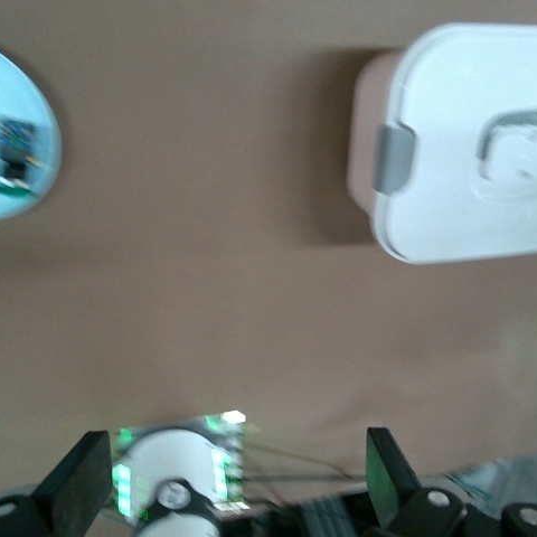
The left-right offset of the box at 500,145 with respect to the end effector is 254 millimeters to the right.
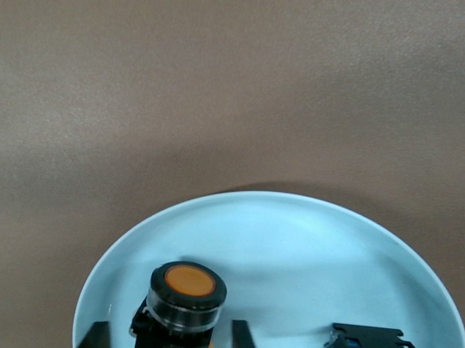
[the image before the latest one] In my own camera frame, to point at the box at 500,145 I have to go up.
